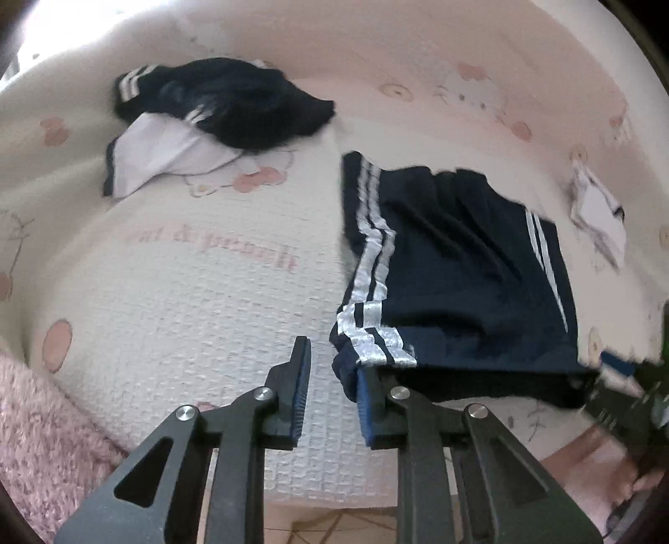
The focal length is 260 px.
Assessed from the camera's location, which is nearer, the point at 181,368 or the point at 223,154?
the point at 181,368

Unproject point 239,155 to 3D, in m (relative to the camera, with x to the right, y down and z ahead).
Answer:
(-0.108, -0.144, 0.261)

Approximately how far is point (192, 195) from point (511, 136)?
2.178ft

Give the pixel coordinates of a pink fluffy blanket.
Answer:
(46, 435)

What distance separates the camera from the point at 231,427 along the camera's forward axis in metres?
0.060

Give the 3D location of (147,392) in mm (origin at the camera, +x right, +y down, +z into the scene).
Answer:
(-136, 82, 139)

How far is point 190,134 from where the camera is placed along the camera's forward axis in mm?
216

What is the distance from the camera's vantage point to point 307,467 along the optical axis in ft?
0.442

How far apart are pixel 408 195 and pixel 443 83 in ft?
1.343

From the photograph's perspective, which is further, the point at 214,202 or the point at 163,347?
the point at 214,202

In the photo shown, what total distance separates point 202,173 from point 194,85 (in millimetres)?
115

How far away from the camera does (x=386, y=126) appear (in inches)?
13.12

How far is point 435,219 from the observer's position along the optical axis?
0.210 m

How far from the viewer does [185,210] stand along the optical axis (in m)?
0.220

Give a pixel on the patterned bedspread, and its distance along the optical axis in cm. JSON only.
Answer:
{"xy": [209, 293], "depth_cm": 18.4}

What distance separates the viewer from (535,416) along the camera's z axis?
0.499 feet

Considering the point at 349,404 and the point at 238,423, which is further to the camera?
the point at 349,404

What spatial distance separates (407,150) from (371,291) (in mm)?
244

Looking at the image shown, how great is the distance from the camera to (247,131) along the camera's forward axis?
0.238 metres
